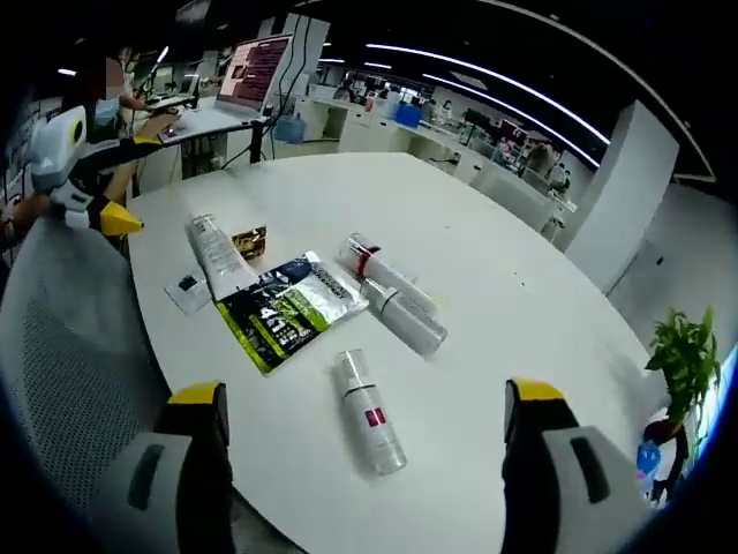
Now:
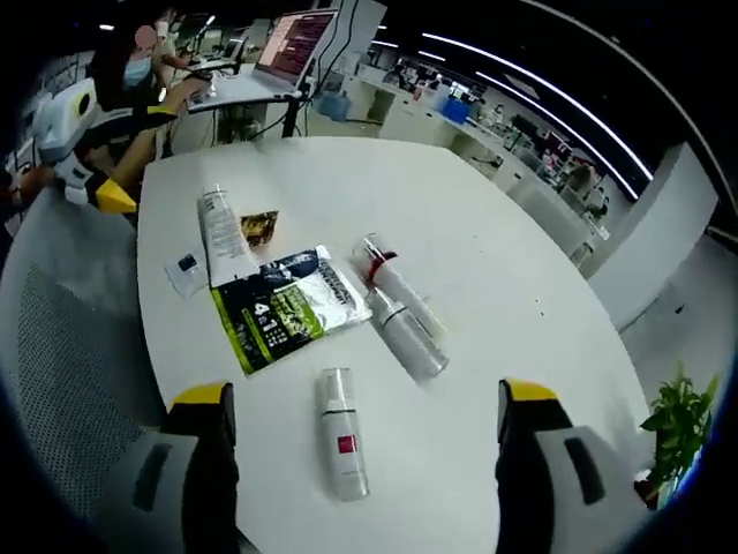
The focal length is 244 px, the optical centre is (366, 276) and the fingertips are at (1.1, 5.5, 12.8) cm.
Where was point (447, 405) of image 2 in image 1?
[454, 372]
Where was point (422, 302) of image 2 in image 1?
[412, 285]
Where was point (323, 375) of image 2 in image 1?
[337, 360]
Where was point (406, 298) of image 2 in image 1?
[397, 283]
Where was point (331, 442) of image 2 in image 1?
[358, 418]
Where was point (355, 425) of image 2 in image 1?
[378, 398]
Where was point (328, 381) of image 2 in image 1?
[343, 364]
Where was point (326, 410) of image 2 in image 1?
[348, 389]
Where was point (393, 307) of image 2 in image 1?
[386, 293]
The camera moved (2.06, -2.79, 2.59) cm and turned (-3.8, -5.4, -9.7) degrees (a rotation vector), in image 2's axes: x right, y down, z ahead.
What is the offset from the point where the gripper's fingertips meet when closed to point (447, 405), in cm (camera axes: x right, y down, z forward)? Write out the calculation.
In image 1: (454, 372)
Lens distortion: too large to triangulate
Depth by eye ~ 23.7 cm
Right of the camera ~ 9.3 cm
Down from the camera ~ 14.6 cm
From the fingertips = (right, down, depth) - fingertips = (9.3, 14.6, 23.7) - (1.1, 5.5, 12.8) = (8.2, 9.1, 10.9) cm
Between the fingers? no
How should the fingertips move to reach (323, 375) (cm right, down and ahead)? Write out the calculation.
In image 1: (337, 360)
Lens distortion: too large to triangulate
Depth by eye ~ 20.6 cm
Right of the camera ~ -3.9 cm
Down from the camera ~ 9.0 cm
From the fingertips = (right, down, depth) - fingertips = (-3.9, 9.0, 20.6) - (1.1, 5.5, 12.8) = (-5.0, 3.5, 7.8) cm
Between the fingers? no
